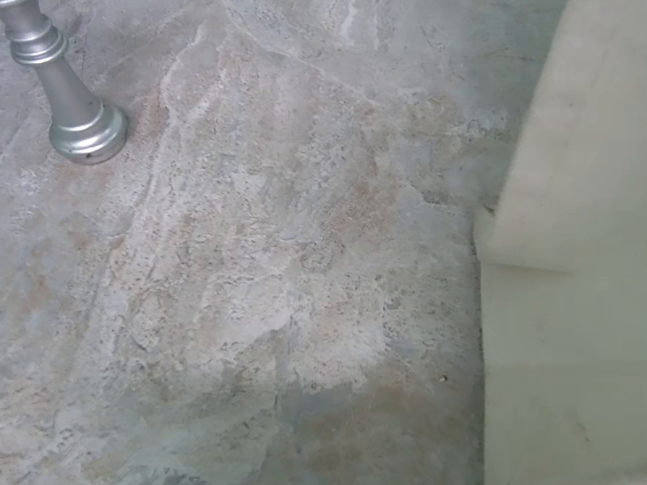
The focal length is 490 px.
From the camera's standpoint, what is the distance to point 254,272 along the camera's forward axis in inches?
7.54

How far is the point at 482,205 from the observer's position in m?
0.197

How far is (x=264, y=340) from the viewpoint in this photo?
177 mm

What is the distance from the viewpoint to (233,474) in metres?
0.156

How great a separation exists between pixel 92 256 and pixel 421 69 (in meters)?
0.171

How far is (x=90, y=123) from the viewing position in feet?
0.724

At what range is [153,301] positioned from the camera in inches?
7.45

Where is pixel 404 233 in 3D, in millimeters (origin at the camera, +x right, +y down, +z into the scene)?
(34, -3, 195)

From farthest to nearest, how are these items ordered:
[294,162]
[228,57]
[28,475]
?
[228,57]
[294,162]
[28,475]

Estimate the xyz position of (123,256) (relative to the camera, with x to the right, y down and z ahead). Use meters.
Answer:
(-0.076, 0.005, 0.201)

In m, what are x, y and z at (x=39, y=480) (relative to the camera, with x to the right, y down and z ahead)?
(-0.086, 0.069, 0.161)

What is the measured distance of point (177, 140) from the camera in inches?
9.07

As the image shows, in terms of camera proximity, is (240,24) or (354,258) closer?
(354,258)

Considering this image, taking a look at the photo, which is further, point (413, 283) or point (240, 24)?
point (240, 24)

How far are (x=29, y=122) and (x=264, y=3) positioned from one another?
0.432ft

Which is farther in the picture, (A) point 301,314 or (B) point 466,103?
(B) point 466,103

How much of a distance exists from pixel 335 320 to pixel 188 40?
0.171 m

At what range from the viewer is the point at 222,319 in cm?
18.3

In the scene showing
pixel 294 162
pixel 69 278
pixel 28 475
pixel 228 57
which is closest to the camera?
pixel 28 475

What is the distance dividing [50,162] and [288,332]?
0.133m

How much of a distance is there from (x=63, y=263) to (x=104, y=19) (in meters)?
0.146

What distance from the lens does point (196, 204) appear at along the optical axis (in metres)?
0.211

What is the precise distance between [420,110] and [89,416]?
17.7 cm
